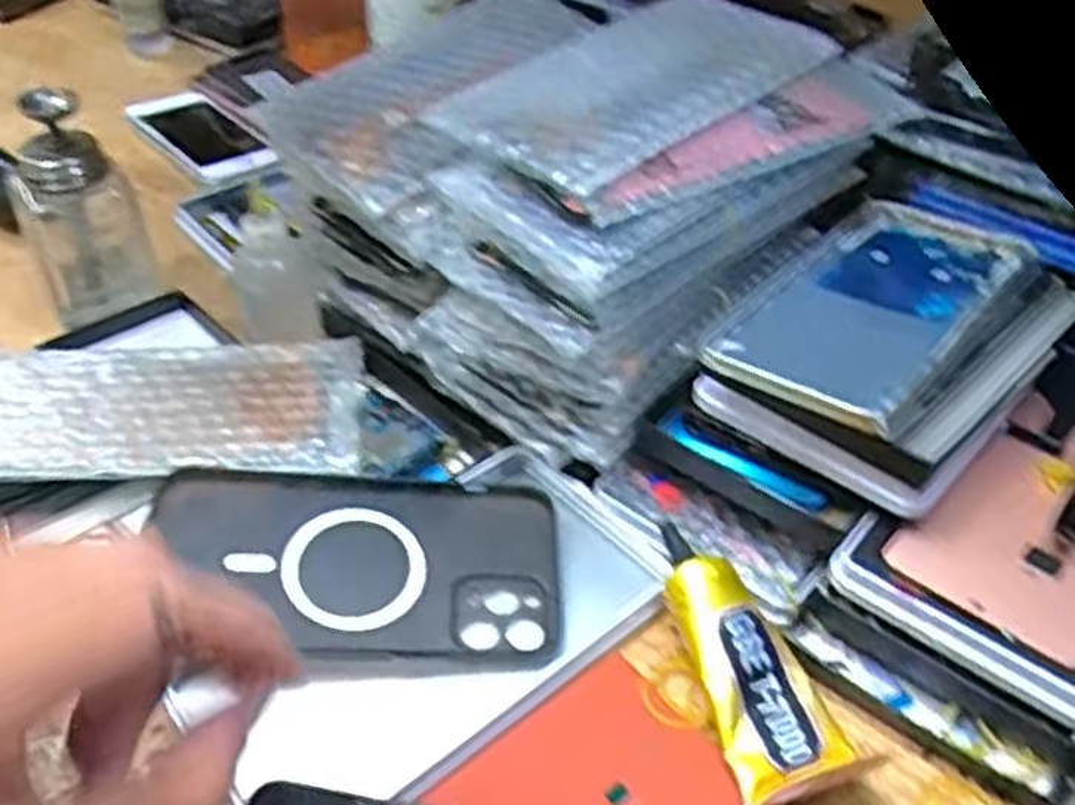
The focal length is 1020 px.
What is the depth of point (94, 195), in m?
0.492
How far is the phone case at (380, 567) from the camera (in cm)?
40.8
